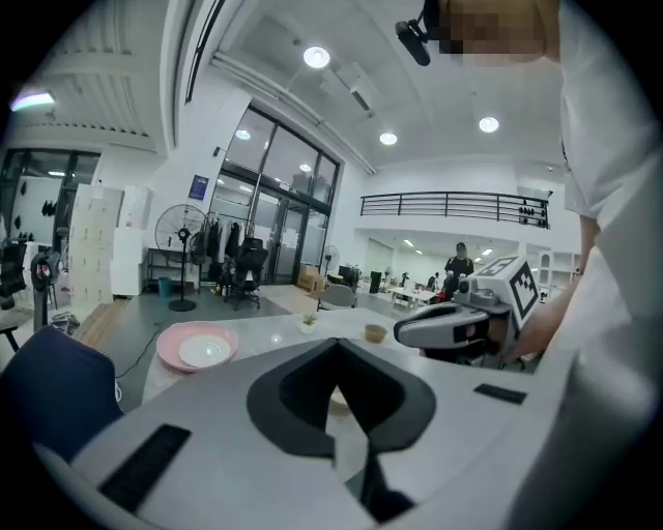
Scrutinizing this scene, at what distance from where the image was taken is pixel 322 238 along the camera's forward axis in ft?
16.988

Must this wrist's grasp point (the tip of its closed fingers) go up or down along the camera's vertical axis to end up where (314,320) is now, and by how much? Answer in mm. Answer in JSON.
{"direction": "down", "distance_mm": 191}

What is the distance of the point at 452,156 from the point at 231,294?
22.781 ft

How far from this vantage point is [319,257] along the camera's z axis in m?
5.159

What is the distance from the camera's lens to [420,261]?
5.319 meters

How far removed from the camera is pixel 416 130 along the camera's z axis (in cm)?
332.5

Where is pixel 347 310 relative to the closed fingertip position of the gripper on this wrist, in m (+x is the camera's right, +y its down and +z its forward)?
(0.084, 0.263, 0.930)

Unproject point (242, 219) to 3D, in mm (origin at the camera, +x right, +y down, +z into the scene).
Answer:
(-1951, -942, 3010)

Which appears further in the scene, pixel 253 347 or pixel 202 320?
pixel 202 320

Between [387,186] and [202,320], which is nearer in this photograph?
[202,320]

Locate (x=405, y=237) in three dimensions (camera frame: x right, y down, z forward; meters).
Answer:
(2.498, -0.921, 5.153)

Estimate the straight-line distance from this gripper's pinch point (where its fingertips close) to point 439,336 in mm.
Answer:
107

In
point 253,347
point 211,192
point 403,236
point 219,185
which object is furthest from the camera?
point 403,236

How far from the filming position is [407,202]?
4546 millimetres

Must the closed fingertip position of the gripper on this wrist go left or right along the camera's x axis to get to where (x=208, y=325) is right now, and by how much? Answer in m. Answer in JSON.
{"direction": "left", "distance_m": 0.453}

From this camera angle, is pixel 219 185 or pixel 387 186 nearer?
pixel 219 185

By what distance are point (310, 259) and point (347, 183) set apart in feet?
9.617

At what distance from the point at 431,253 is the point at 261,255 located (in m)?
5.369

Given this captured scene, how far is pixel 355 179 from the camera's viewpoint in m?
5.378

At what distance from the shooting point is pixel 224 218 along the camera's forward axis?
2.608m

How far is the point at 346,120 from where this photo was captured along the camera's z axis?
3.599m

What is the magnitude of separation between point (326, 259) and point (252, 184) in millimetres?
2925

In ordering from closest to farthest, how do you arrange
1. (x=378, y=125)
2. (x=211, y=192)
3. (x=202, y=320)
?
(x=202, y=320) < (x=211, y=192) < (x=378, y=125)

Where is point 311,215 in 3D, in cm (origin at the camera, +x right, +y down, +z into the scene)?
(-70.6, -149.3, 470.2)

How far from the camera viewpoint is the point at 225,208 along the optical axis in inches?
113.03

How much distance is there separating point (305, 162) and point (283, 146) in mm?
821

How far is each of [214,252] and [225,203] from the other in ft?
3.748
